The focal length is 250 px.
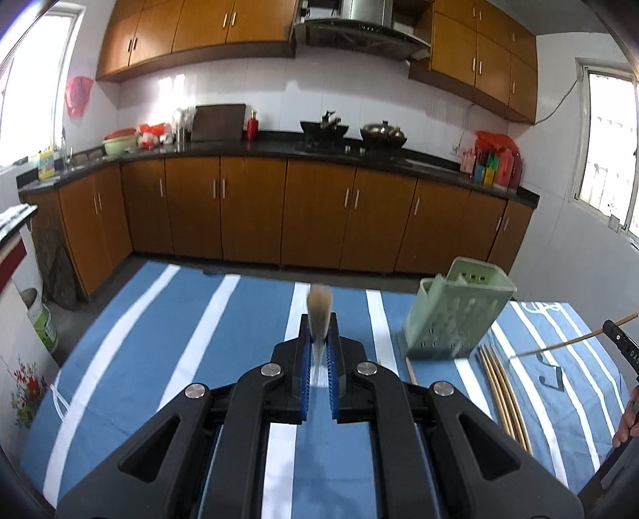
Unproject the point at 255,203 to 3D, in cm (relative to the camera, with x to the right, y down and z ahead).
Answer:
(-36.1, -31.5, 133.7)

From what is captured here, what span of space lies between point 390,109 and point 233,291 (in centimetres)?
180.5

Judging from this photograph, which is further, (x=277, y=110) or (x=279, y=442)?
(x=277, y=110)

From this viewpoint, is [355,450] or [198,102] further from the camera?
[198,102]

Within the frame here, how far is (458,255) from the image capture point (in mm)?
1575

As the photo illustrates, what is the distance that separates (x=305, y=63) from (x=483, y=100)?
1.411m

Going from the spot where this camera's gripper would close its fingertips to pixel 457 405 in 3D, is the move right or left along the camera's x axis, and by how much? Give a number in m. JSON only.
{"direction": "right", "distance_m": 0.042}

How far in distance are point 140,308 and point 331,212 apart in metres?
1.184

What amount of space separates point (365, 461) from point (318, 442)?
0.054m

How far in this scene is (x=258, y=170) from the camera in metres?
1.245

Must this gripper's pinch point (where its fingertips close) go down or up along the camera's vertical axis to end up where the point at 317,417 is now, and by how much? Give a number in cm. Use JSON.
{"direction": "down", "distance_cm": 14.0}

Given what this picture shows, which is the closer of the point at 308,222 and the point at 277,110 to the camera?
the point at 308,222

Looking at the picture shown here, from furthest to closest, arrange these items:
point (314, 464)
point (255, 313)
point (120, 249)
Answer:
point (120, 249)
point (255, 313)
point (314, 464)

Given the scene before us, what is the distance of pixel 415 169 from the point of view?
1307 mm

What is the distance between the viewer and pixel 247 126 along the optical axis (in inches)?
62.09

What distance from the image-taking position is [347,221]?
4.673 feet

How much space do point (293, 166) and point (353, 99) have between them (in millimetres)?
833

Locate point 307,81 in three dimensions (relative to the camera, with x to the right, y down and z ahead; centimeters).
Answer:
(-8.5, -129.0, 145.3)

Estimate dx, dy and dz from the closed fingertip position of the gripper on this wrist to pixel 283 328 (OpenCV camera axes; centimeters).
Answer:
(-5.1, 6.6, 21.6)

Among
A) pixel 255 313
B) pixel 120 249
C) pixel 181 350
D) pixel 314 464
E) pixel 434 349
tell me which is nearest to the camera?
pixel 314 464

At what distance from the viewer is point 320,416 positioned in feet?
0.766

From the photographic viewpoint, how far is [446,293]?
0.824ft

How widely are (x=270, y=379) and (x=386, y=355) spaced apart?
29.2cm

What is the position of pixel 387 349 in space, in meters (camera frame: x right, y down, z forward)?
(0.100, 0.132, 0.334)

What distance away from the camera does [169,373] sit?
0.240 meters

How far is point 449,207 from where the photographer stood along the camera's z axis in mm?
1392

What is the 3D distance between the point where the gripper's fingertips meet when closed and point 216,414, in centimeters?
7.8
